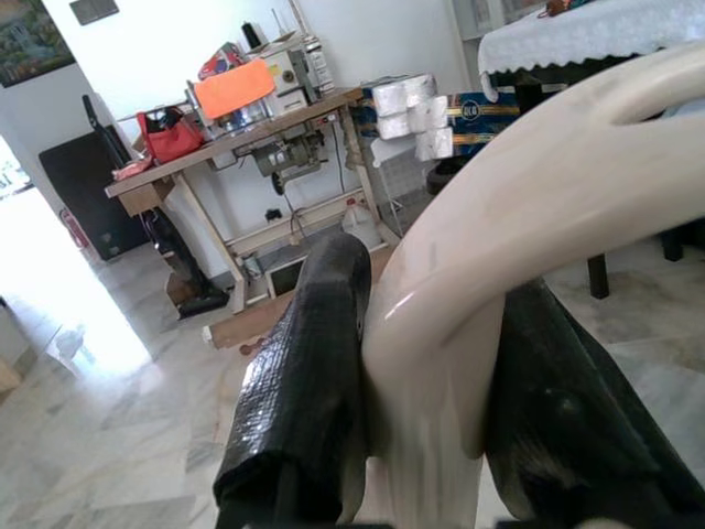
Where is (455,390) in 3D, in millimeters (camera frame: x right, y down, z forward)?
(15, 18, 62)

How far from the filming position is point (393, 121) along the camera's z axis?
1560mm

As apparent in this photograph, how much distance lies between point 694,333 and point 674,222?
1.223 meters

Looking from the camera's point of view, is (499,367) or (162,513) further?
(162,513)

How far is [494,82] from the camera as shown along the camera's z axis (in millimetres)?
1335

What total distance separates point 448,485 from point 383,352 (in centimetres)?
3.0

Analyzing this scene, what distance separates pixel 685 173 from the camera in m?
0.058

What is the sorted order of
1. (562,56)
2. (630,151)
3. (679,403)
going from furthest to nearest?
(562,56)
(679,403)
(630,151)

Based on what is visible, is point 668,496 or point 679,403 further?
point 679,403

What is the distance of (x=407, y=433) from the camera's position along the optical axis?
0.217 feet

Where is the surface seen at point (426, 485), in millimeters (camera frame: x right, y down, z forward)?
(12, 37, 72)

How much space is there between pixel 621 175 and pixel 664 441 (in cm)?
4.3

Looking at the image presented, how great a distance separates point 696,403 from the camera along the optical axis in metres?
0.881

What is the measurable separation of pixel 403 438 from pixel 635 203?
0.047 metres

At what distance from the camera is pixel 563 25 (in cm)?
100.3

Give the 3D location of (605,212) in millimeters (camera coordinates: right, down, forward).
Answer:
(35, -6, 62)

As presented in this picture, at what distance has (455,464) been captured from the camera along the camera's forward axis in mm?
71

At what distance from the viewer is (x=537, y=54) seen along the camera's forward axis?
1.119 metres

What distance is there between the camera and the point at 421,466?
70mm

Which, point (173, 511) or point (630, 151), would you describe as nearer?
point (630, 151)

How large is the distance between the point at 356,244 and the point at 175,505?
1.255 m

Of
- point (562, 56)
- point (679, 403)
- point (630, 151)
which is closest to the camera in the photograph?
point (630, 151)
